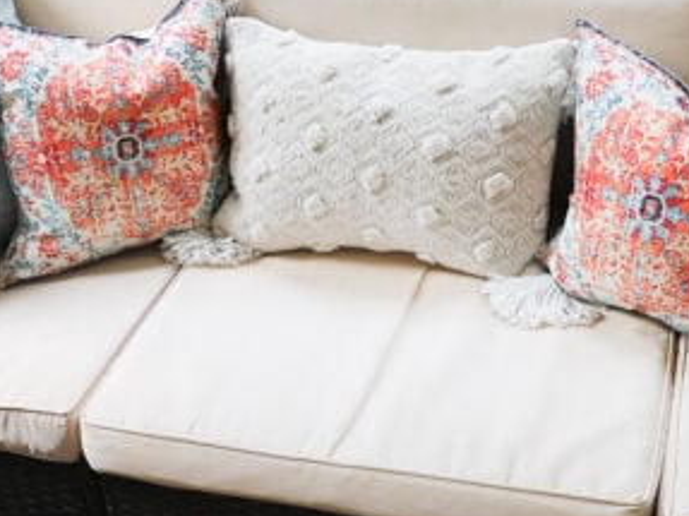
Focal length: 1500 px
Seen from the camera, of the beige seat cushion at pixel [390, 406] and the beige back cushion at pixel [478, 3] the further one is the beige back cushion.
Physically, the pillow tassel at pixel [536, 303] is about 0.14 m in length.
